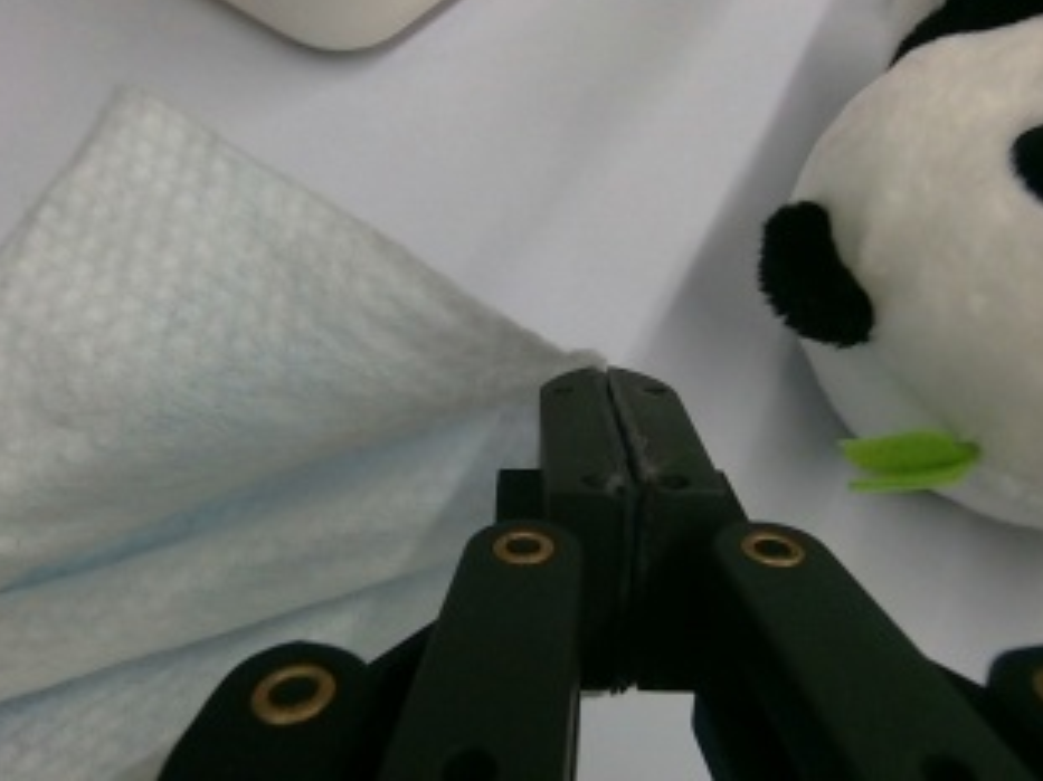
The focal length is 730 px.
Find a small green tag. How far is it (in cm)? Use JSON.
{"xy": [913, 460], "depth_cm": 17.4}
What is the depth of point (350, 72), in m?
0.273
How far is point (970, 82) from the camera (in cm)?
17.0
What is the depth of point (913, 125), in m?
0.172
